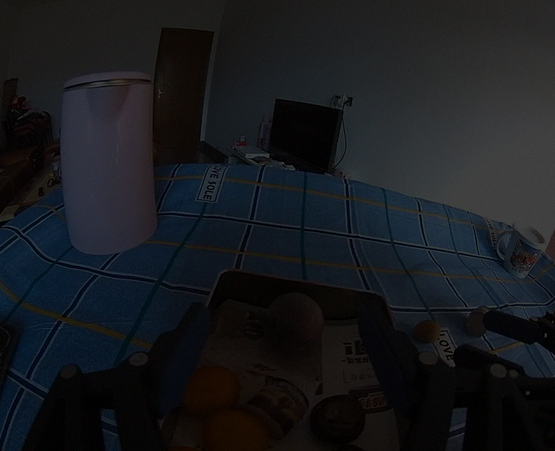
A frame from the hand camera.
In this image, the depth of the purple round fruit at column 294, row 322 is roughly 18.0 cm.
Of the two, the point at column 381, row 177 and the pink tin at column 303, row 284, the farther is the point at column 381, row 177.
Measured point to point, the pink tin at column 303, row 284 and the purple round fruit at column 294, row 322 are 4.3 cm apart.
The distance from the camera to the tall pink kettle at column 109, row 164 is 24.2 cm.
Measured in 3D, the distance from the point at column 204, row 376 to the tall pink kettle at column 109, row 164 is 23.9 cm.
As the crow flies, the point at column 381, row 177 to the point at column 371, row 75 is 68.7 cm.
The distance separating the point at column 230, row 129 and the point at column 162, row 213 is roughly 321.2 cm.
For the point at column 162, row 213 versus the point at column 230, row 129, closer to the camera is the point at column 162, row 213.
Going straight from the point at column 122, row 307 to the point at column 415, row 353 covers 23.8 cm.
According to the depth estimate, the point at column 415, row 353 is 7.3 cm from the camera.
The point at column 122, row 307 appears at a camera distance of 20.6 cm.
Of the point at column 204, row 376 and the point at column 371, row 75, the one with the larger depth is the point at column 371, row 75.
